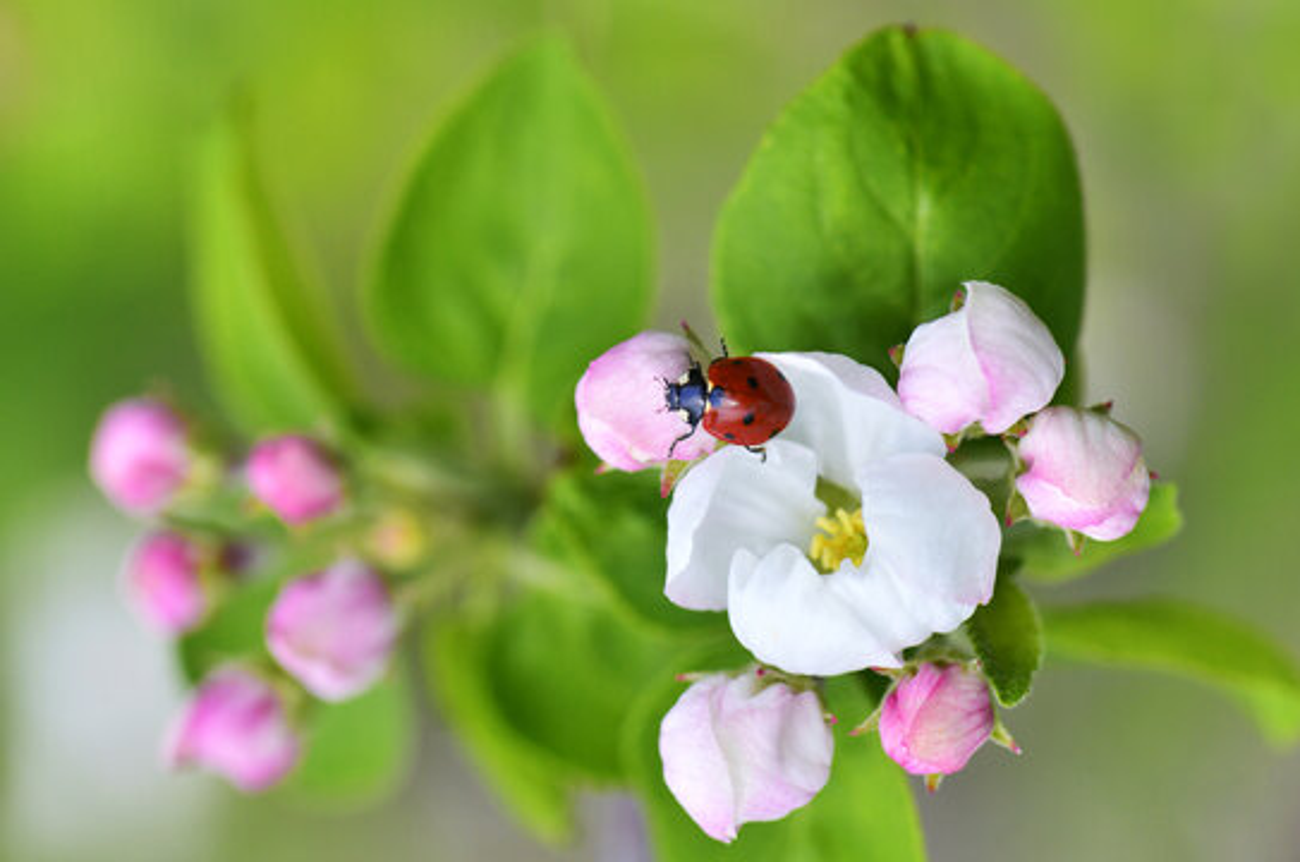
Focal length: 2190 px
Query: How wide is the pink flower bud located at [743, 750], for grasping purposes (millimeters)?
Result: 11 millimeters
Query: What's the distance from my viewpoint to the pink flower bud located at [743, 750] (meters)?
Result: 0.145 meters
